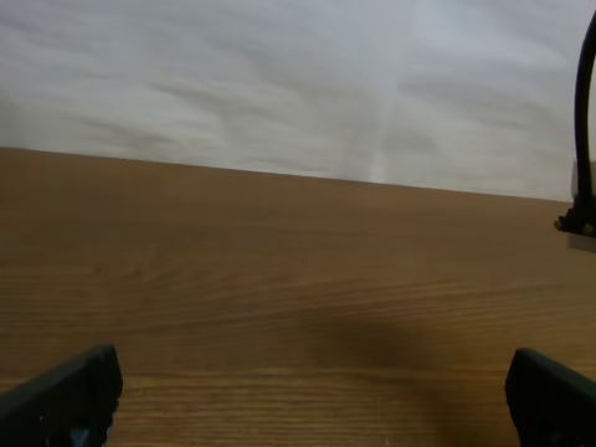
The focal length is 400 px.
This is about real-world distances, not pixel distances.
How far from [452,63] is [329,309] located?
0.439 meters

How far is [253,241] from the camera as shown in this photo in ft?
1.529

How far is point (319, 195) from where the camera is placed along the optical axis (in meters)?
0.603

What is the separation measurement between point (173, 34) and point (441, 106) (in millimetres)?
408

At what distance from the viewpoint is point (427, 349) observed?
1.177 feet

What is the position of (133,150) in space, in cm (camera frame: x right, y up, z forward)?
(-24.1, 10.7, 59.6)

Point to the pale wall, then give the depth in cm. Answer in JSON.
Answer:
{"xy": [231, 75], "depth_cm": 56.3}

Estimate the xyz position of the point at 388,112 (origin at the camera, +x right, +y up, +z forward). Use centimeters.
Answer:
(14.1, 17.3, 62.4)

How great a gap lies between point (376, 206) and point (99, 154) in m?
0.414

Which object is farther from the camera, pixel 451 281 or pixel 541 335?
pixel 451 281

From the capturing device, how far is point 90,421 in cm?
9.0

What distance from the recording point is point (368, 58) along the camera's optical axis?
0.579 metres

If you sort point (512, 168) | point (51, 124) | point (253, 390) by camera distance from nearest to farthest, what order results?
1. point (253, 390)
2. point (51, 124)
3. point (512, 168)

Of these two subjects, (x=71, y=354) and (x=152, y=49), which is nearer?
(x=71, y=354)

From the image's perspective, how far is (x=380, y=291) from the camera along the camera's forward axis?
16.66 inches

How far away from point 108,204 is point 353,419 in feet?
1.206

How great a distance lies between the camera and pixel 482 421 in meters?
0.298

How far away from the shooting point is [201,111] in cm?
58.2
